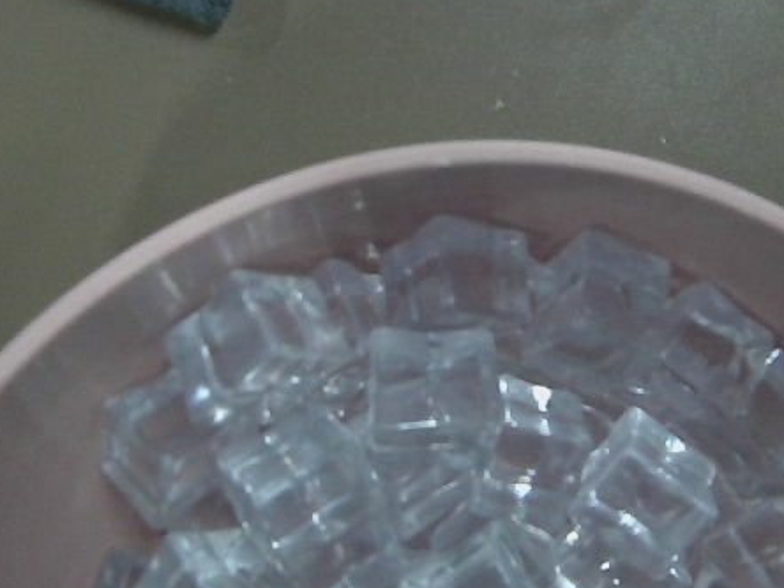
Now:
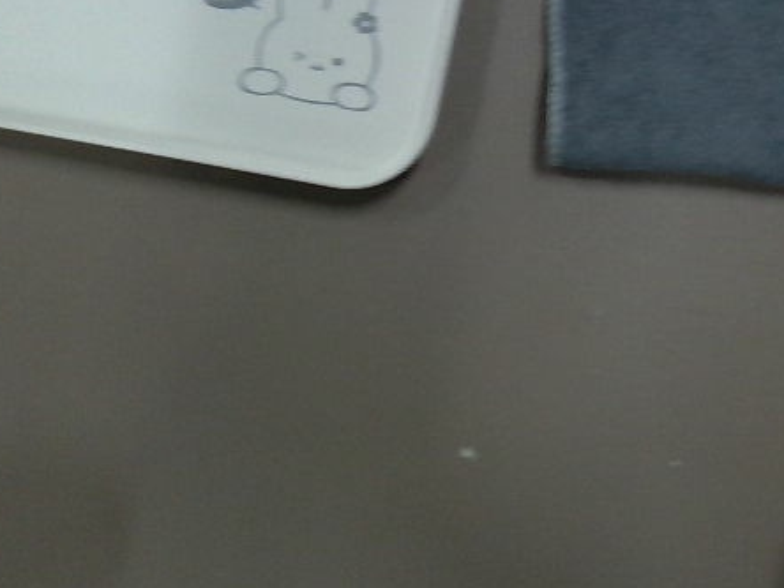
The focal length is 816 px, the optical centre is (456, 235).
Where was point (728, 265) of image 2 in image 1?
[31, 101]
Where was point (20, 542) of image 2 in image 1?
out of view
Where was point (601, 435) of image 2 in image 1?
out of view
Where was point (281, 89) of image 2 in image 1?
out of view
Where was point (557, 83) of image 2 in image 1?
out of view
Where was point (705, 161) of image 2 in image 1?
out of view
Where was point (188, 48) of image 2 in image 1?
out of view
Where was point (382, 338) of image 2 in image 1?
out of view
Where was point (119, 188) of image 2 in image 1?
out of view
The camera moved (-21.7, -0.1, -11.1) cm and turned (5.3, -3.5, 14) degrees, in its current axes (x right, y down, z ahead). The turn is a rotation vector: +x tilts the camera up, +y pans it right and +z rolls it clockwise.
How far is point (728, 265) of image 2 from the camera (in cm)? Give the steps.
In image 1: (31, 101)
Lens distortion: small
Without the rotation = (31, 101) rotated by (-5.3, 3.5, -14) degrees = (84, 276)
Shift in x = 84 − 728 = -644 px
Pixels from centre = 84 − 456 = -372 px
Depth = (focal length × move right − pixels from centre × move ahead) / shift = (816 × (-21.7) − (-372) × (-11.1)) / (-644) = (-17707.2 − 4129.2) / (-644) = -21836.4 / (-644) = 33.9 cm
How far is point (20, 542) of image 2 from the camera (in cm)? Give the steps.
In image 1: out of view, so can't triangulate
Estimated depth ≈ 34.1 cm
